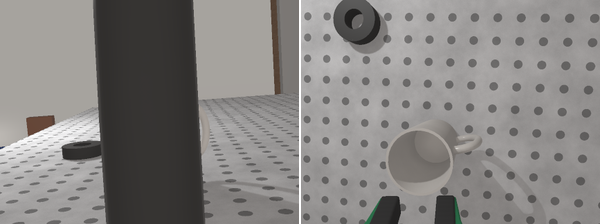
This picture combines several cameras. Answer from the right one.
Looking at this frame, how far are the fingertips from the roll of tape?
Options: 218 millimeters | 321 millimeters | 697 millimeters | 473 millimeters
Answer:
321 millimeters
